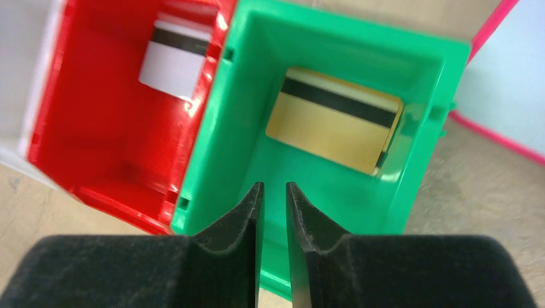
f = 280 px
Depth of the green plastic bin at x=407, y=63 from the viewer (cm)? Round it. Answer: 15 cm
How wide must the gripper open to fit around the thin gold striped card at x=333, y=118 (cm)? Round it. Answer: 6 cm
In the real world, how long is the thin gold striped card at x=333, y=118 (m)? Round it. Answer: 0.09 m
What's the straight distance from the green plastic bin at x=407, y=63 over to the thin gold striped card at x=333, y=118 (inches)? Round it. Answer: 3 in
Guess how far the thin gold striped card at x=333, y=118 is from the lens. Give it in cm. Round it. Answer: 21 cm
